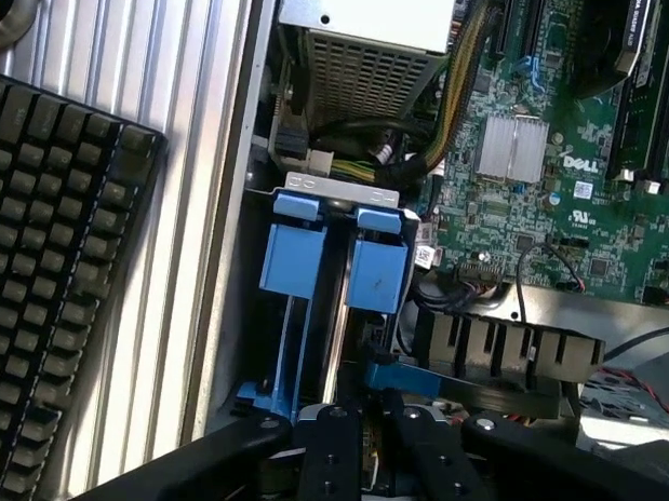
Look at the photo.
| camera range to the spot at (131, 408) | 333 millimeters. |
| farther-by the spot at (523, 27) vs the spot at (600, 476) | 224 millimeters. |
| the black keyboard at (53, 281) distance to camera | 294 millimeters. |
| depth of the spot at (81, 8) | 315 millimeters. |
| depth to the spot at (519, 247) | 309 millimeters. |
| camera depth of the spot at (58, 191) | 284 millimeters. |
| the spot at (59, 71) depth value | 316 millimeters. |
